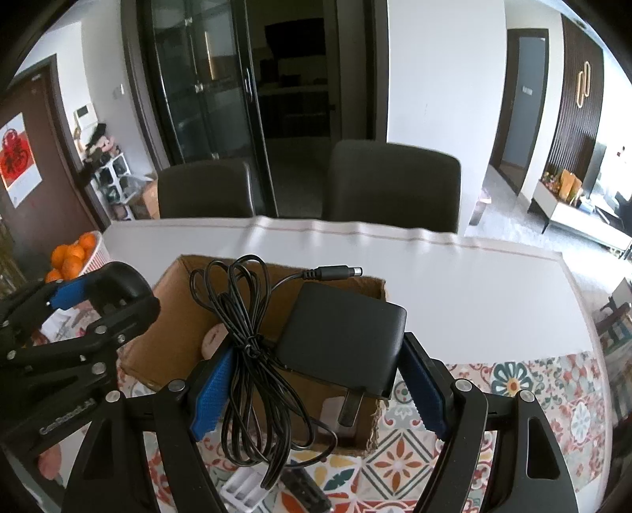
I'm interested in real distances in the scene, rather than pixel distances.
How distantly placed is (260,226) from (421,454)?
51.8 cm

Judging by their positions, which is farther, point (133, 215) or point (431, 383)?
point (133, 215)

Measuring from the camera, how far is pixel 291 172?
88.84 inches

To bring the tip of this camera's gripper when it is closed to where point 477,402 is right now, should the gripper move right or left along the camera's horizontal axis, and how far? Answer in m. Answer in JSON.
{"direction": "right", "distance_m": 0.051}

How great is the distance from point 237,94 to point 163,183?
0.894m

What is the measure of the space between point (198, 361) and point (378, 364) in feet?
0.983

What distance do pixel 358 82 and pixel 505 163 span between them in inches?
111.59

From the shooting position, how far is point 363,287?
0.715 feet

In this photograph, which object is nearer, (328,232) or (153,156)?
(328,232)

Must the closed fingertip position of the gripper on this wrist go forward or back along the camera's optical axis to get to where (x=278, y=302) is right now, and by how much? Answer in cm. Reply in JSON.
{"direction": "forward", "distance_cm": 14.1}

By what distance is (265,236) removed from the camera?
0.505 meters

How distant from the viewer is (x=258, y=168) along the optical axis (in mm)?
1439

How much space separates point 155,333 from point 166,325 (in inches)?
0.79

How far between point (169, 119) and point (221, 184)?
127.9 centimetres

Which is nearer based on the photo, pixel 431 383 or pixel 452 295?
pixel 431 383

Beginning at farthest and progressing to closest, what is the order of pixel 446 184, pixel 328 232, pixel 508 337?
pixel 446 184 > pixel 328 232 > pixel 508 337

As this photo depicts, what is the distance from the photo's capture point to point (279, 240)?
0.494 m

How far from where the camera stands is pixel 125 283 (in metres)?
0.114

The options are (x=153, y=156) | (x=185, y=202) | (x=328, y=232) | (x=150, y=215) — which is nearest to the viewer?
(x=328, y=232)

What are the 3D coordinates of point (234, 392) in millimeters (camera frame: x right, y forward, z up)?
(-38, 95, -54)

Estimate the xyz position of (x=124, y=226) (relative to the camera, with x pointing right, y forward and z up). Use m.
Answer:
(-0.655, 0.615, 0.152)

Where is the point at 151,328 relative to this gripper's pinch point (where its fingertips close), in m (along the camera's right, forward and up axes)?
(-0.182, 0.084, -0.024)

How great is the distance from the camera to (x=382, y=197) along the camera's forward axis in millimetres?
629

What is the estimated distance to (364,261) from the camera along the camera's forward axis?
1.450 ft

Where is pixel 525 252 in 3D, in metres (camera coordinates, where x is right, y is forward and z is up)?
(0.497, 0.428, 0.046)

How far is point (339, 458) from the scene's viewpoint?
228mm

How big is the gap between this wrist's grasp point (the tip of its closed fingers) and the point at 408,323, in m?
0.262
